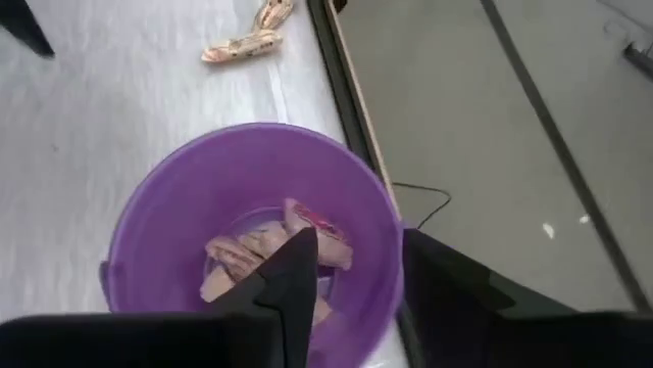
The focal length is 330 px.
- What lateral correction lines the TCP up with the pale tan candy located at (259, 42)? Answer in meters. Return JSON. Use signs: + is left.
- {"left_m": 0.082}
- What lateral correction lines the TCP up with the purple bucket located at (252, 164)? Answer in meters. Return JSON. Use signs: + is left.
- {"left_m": 0.061}
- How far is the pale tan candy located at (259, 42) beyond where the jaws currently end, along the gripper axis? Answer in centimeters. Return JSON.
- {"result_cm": 27.0}
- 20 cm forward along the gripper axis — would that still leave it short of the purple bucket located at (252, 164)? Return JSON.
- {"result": false}
